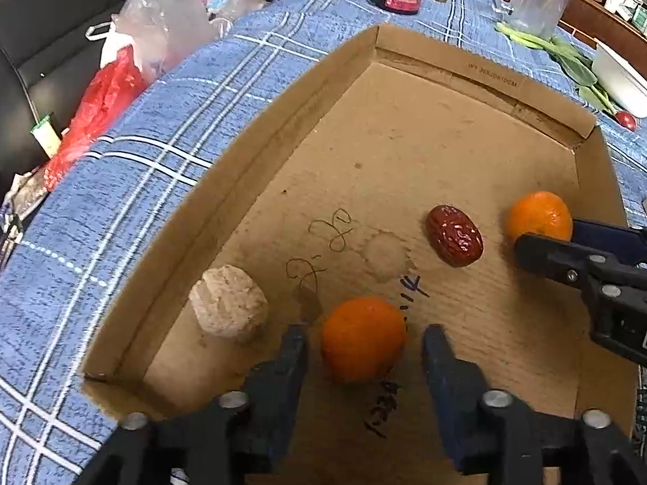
Prompt: If the red date stays put, which way does the shallow cardboard box near <279, 130> go to reach it, right or left?
a: right b: left
Response: a: right

Prompt: With fingers that open to 5 cm, is the red date too wide for the gripper to close around it?
a: No b: Yes
Response: a: No

